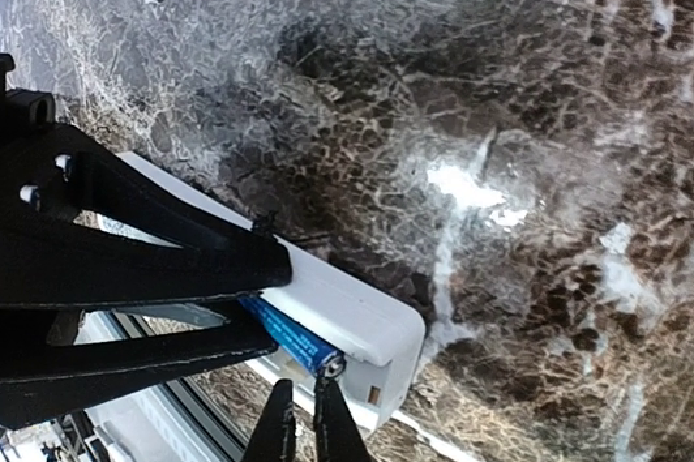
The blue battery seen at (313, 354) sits 1 cm from the gripper's fingertips.
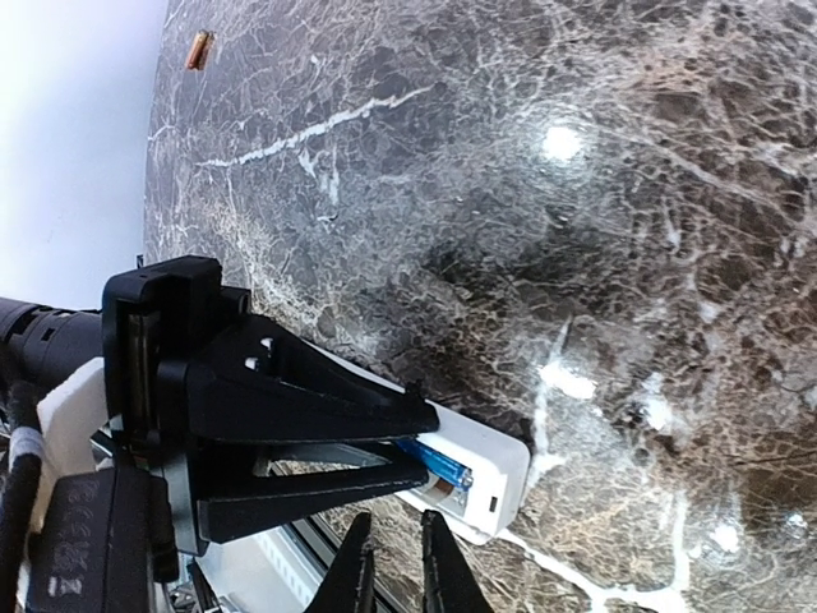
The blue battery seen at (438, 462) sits 5 cm from the gripper's fingertips.
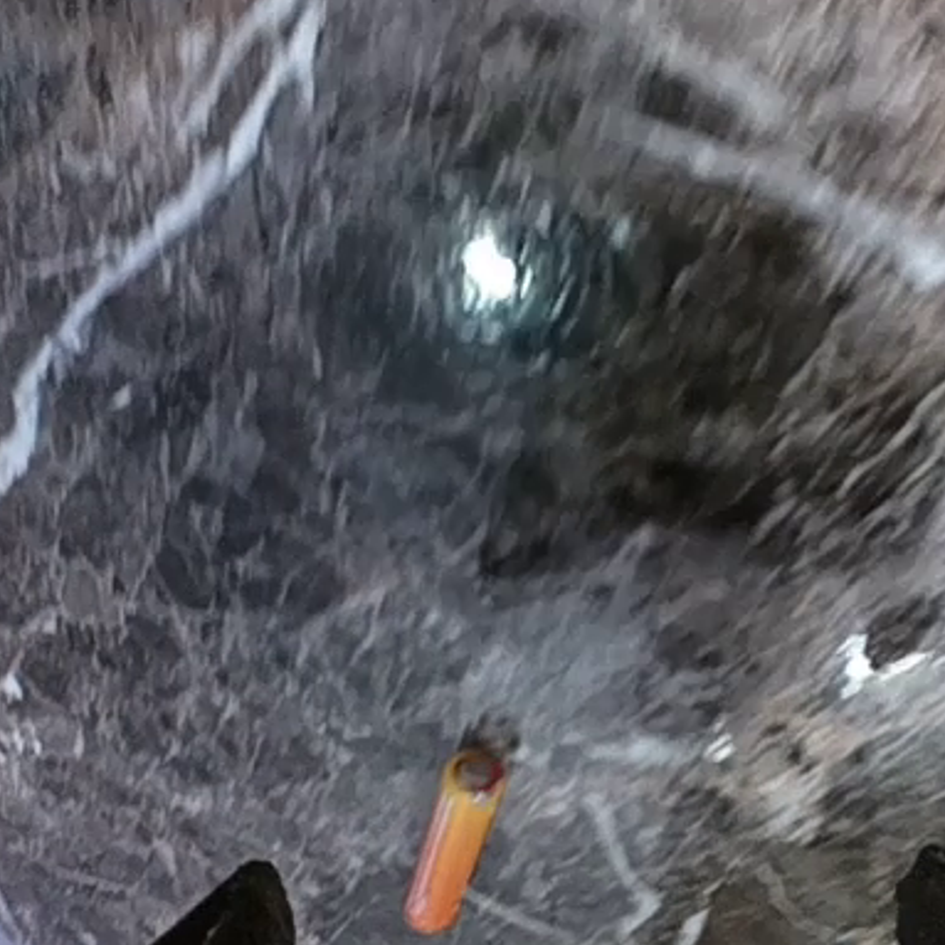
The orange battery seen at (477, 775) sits 4 cm from the gripper's fingertips.
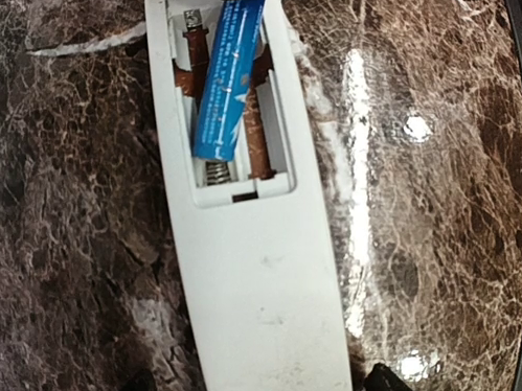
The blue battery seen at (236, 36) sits 9 cm from the gripper's fingertips.
